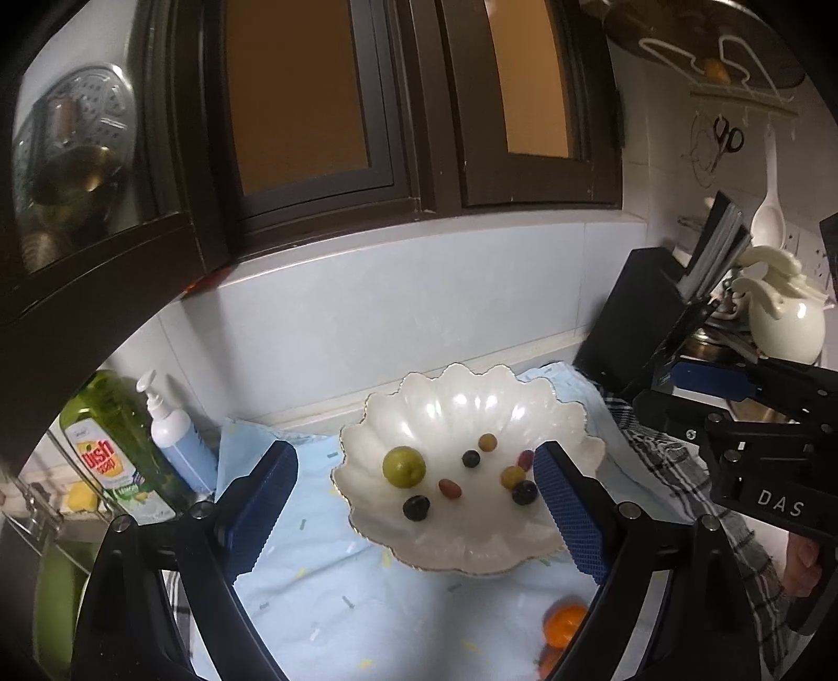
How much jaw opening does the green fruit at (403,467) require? The green fruit at (403,467): about 4.5 cm.
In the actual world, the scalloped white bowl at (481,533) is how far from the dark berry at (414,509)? My estimate is 7.3 cm.
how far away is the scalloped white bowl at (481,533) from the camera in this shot That's 28.6 cm.
